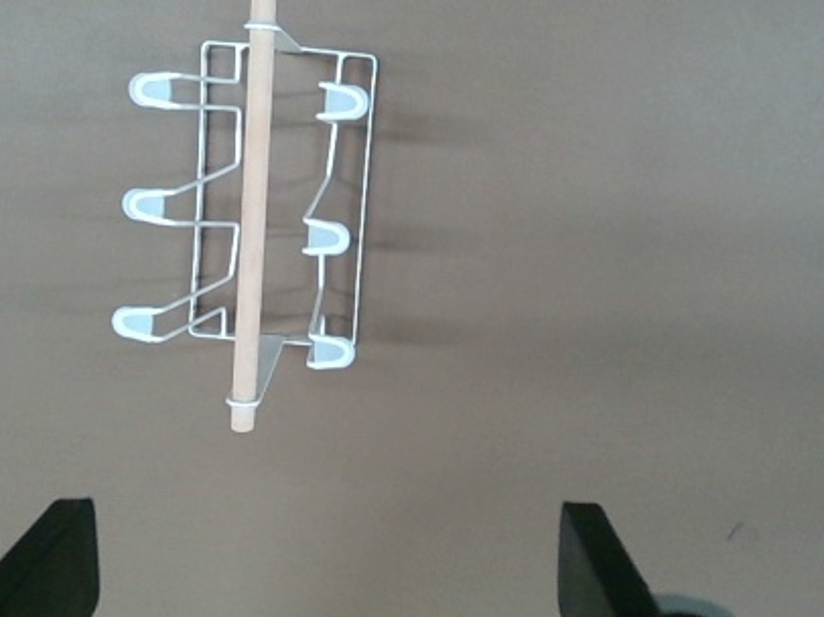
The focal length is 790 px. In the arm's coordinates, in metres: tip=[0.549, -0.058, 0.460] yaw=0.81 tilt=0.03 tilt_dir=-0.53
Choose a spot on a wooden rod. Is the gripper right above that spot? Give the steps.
Wooden rod: pixel (260, 1)
Where the gripper would land: (361, 261)
Error right in the image ~ -0.048 m
Error up in the image ~ 0.168 m
Image right, in the arm's axes = (cos(yaw), sin(yaw)) = (cos(0.81), sin(0.81)) = (0.689, 0.724)
Image up, in the arm's axes = (-sin(yaw), cos(yaw)) = (-0.724, 0.689)
Move = error right * image right + error up * image up = -0.048 * (0.689, 0.724) + 0.168 * (-0.724, 0.689) = (-0.155, 0.081) m
Target = tip + move = (0.549, -0.058) + (-0.155, 0.081) = (0.394, 0.023) m
Length of the move = sqrt((-0.155)**2 + 0.081**2) = 0.175 m
Lined up (within 0.02 m)? 0.175 >= 0.02, so no
